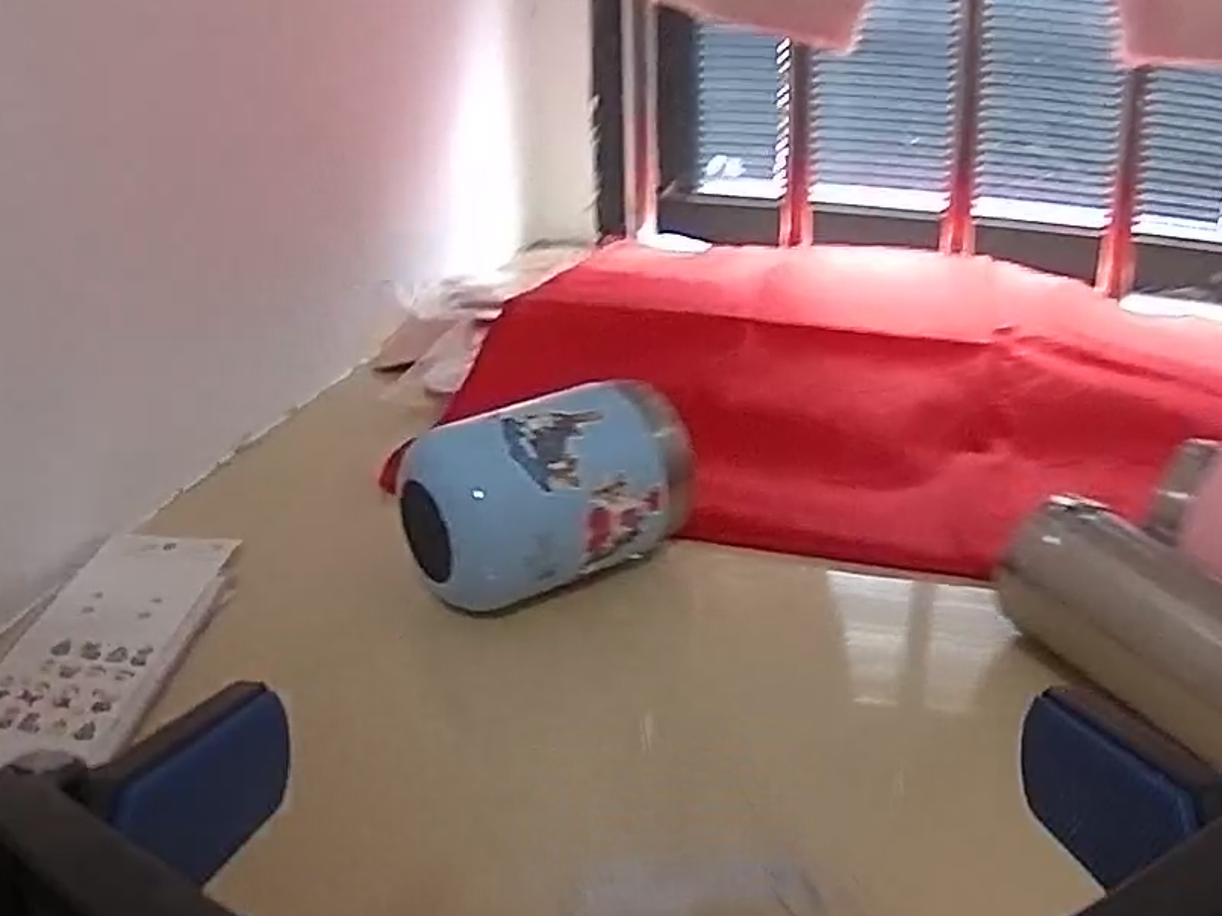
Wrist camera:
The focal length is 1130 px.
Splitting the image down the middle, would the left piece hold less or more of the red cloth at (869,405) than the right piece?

Less

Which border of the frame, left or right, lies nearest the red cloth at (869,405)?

Right

